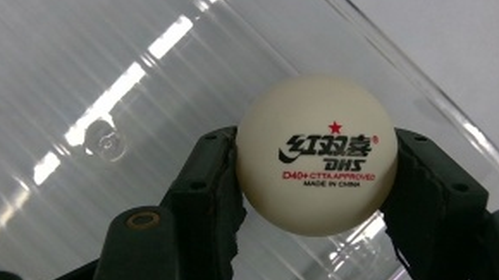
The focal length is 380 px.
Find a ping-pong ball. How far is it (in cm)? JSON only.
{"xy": [326, 155], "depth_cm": 8.4}
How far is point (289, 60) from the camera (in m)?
0.157
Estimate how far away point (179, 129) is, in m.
0.157
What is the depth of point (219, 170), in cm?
8.3
